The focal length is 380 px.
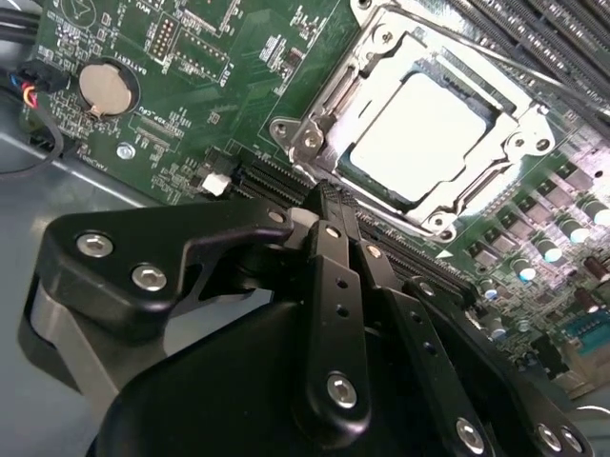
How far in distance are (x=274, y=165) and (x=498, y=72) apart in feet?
0.31

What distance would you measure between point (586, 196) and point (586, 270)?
4.7cm

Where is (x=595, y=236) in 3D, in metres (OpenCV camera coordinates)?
(0.141, 0.005, 0.180)

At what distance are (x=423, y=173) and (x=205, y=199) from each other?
0.09 meters

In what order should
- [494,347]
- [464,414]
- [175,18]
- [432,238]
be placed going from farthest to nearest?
[432,238]
[175,18]
[494,347]
[464,414]

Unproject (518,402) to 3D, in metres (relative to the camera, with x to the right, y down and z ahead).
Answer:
(0.048, 0.039, 0.083)

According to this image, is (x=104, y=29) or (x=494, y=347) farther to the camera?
(x=104, y=29)

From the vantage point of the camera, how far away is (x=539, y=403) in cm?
8.6

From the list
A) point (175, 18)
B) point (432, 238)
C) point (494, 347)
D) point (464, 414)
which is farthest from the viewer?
point (432, 238)

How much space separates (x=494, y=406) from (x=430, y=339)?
2.2cm

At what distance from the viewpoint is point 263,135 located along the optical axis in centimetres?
16.0

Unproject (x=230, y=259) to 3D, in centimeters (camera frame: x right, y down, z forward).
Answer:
(-2.0, 0.9, 10.6)

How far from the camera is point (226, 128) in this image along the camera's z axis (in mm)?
158

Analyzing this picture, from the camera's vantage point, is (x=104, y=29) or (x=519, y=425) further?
(x=104, y=29)

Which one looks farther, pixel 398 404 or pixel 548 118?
pixel 548 118

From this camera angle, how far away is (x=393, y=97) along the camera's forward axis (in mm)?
141

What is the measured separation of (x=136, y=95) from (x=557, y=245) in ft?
0.67

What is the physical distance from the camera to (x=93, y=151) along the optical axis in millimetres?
167

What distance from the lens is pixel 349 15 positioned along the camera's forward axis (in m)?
0.13

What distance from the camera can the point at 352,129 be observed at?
0.489 feet

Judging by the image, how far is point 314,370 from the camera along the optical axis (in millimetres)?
64

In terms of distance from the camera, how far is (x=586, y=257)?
18.7 centimetres

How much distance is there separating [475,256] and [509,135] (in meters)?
0.06
